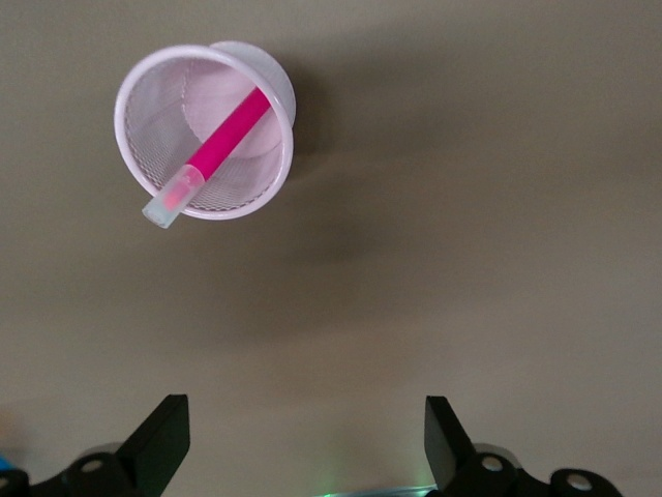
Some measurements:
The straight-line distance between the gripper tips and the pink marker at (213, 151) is 15.2 cm.
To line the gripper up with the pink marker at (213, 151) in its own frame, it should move 6.0 cm to the left and 11.5 cm up.
